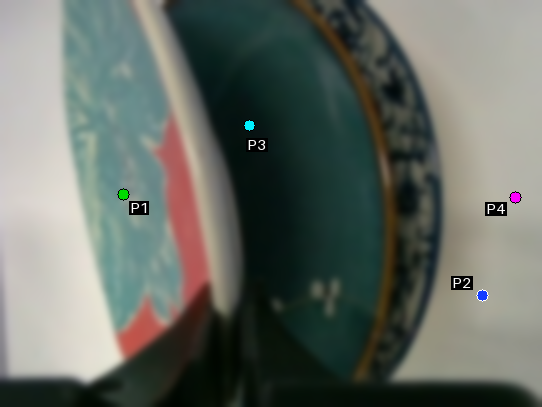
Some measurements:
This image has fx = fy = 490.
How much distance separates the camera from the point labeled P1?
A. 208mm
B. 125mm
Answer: A
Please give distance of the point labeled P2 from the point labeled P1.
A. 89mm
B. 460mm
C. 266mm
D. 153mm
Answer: D
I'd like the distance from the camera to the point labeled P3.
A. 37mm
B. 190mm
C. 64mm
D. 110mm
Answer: B
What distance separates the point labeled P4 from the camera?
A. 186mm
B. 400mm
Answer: A
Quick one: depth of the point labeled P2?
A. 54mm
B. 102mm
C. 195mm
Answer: C
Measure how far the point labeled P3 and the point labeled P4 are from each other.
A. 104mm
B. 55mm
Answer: A
